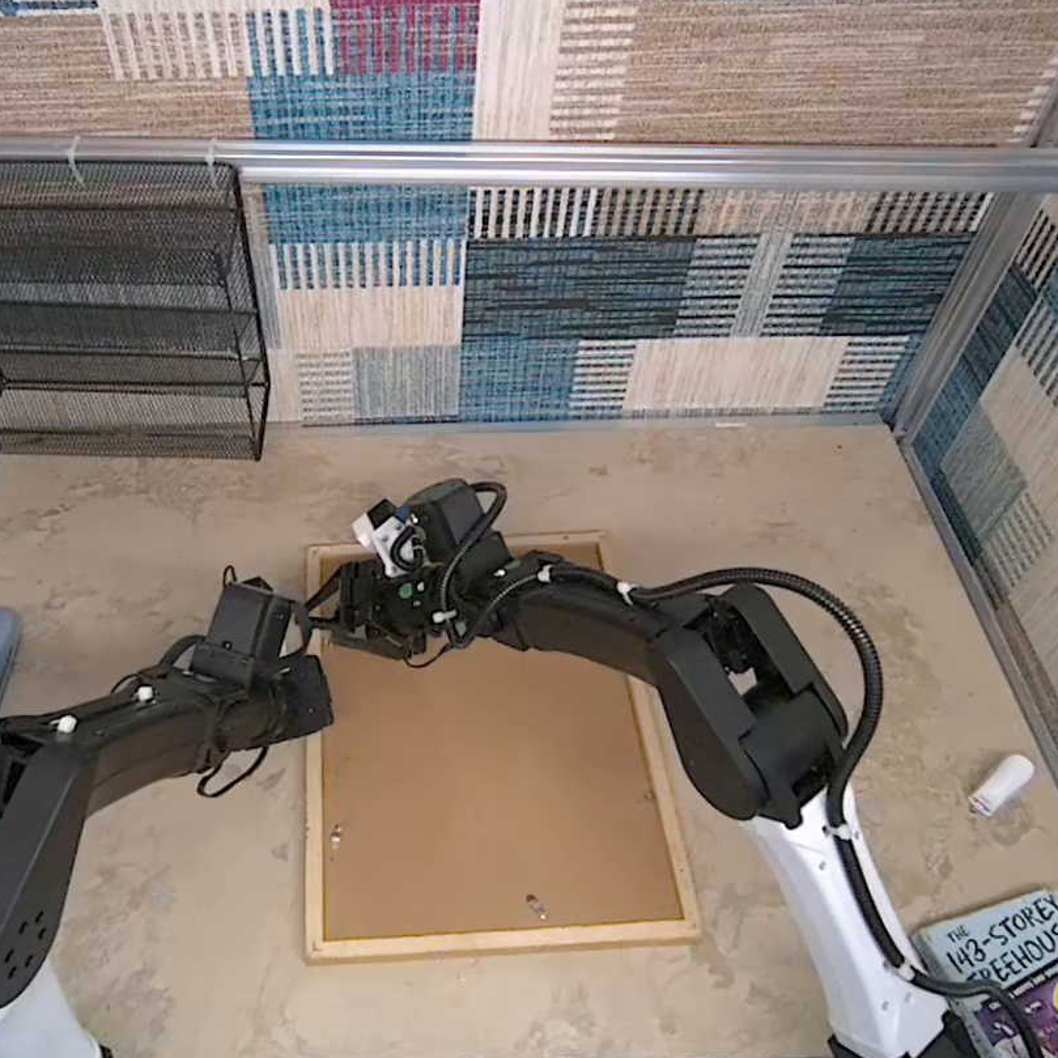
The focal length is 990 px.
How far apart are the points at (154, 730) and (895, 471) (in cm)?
97.3
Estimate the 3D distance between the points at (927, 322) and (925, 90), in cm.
30.7
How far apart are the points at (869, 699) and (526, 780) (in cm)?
41.5
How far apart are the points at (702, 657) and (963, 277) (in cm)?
73.1
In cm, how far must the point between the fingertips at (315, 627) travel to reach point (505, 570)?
24.8
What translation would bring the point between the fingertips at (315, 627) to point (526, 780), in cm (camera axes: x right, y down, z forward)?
20.3, 13.8, -6.3
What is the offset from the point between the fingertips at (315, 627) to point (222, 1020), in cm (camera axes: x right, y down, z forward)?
-6.2, 30.4, -18.3
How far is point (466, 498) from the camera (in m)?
0.858
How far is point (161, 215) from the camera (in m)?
1.038
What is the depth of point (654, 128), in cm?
98.1
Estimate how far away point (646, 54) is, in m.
0.917
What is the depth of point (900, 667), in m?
1.020
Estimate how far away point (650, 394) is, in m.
1.250
